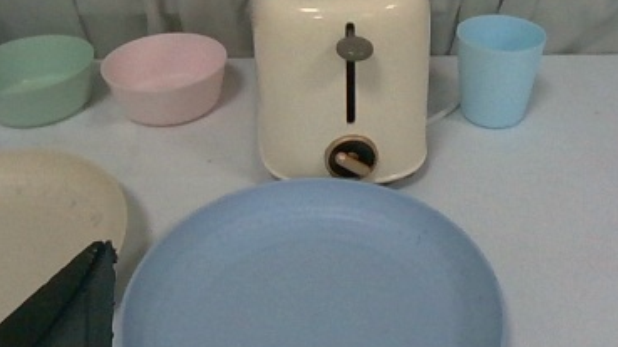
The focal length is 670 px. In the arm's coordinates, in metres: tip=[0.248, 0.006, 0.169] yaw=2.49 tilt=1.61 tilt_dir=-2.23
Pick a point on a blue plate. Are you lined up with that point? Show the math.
Blue plate: pixel (314, 331)
Going straight down, the gripper lands: below the image
Offset right in the image ≈ -0.010 m
Offset up in the image ≈ 0.213 m
Image right, in the arm's axes = (cos(yaw), sin(yaw)) = (cos(2.49), sin(2.49)) = (-0.795, 0.606)
Image up, in the arm's axes = (-sin(yaw), cos(yaw)) = (-0.606, -0.795)
Move = offset right * image right + offset up * image up = -0.010 * (-0.795, 0.606) + 0.213 * (-0.606, -0.795) = (-0.121, -0.175) m
Target = tip + move = (0.248, 0.006) + (-0.121, -0.175) = (0.127, -0.169) m
Length of the move = sqrt((-0.121)^2 + (-0.175)^2) = 0.213 m
Lined up (within 0.02 m)? 0.213 >= 0.02, so no
